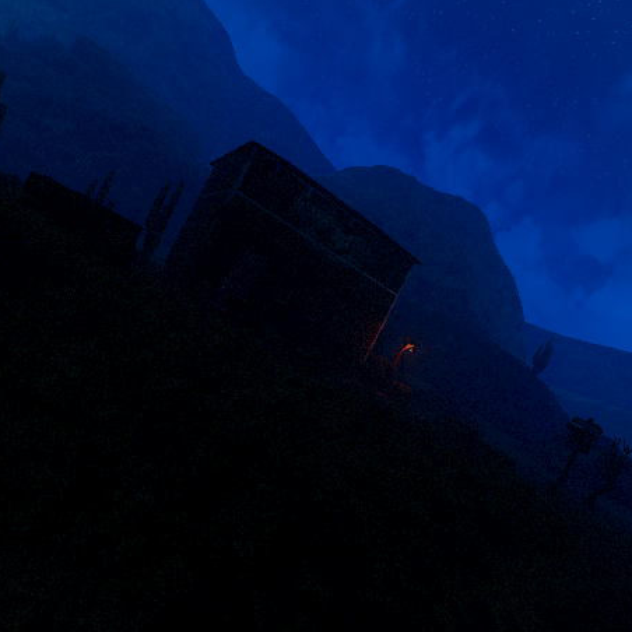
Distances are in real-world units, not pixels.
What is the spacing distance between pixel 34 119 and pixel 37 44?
22.1 m

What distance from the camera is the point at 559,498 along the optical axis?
16393 mm

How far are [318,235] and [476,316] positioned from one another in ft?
109

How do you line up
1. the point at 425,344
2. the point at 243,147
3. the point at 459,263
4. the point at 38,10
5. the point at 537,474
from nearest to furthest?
the point at 243,147 → the point at 537,474 → the point at 425,344 → the point at 459,263 → the point at 38,10

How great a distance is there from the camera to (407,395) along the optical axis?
24223 millimetres

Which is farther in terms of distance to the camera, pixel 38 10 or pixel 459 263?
pixel 38 10

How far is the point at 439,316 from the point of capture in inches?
1613

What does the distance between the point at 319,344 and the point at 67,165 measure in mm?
34076

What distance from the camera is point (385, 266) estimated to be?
23.4m

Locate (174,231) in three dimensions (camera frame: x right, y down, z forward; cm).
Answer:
(-1361, -809, 4532)

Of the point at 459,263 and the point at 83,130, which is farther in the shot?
the point at 459,263

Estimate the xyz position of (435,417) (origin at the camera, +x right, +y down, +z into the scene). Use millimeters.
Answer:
(7297, 6152, 26179)

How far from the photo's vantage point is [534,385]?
3857 cm

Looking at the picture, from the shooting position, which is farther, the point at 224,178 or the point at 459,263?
the point at 459,263

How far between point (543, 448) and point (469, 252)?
32996 millimetres

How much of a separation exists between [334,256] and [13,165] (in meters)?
32.3

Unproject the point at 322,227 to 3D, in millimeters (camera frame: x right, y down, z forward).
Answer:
(406, -4153, 21602)

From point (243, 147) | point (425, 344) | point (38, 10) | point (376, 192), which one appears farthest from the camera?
point (38, 10)

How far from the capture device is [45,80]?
46613 mm

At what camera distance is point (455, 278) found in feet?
172

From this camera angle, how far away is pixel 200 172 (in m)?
51.8

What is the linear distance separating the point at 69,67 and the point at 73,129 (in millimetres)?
10995

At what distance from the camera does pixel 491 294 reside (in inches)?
2293
